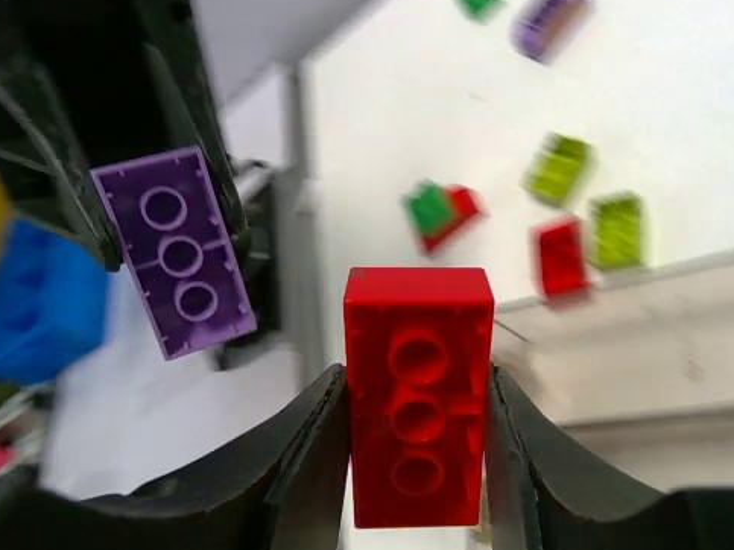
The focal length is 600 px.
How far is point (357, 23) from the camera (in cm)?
71.9
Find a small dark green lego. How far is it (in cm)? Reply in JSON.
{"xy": [430, 207], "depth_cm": 47.5}
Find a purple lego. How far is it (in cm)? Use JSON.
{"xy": [160, 198], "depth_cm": 17.2}
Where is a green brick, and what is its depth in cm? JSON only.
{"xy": [619, 222], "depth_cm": 39.0}
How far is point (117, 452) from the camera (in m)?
0.703
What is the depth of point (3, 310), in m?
0.902
